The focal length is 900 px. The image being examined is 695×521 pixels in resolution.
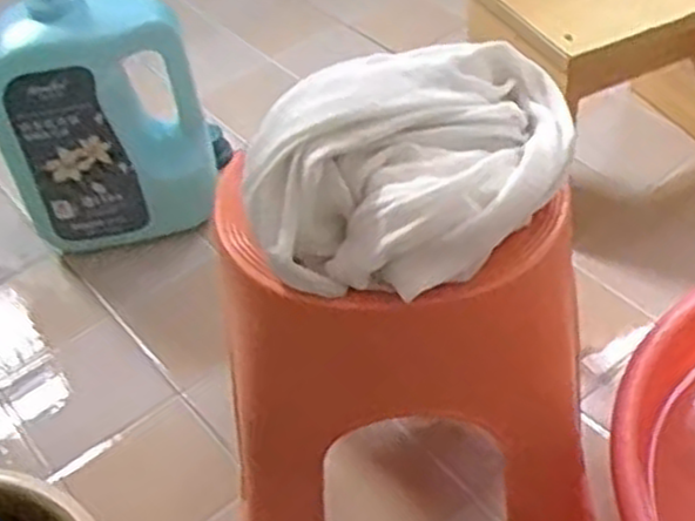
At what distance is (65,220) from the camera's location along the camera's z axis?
3.563 ft

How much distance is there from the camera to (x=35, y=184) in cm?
104.3

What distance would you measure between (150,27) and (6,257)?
0.377m

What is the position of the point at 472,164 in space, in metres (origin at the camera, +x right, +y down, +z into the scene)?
(0.083, -0.063, 0.589)

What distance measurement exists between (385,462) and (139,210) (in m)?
0.445

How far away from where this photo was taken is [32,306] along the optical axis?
1181 mm

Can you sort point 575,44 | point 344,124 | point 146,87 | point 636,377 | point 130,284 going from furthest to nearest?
point 130,284
point 146,87
point 575,44
point 636,377
point 344,124

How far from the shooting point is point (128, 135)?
1060 mm

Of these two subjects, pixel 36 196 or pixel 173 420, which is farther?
pixel 36 196

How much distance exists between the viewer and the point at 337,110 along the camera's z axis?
1.917ft

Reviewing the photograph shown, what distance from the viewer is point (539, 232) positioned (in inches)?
25.91

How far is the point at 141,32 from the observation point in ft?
3.174

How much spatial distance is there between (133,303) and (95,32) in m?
0.346

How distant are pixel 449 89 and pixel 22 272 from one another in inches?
28.25

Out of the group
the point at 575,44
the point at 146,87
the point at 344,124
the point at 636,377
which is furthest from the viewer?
the point at 146,87

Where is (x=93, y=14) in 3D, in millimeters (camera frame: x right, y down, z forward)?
(-279, -270, 983)

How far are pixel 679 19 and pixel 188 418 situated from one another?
67.1 cm

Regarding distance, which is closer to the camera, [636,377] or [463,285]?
[463,285]

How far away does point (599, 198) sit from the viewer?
113.7 centimetres

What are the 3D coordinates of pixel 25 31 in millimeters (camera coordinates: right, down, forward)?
(-358, -255, 993)

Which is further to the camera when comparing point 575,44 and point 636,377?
point 575,44

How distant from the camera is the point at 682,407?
2.717 ft

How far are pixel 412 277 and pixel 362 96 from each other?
4.88 inches
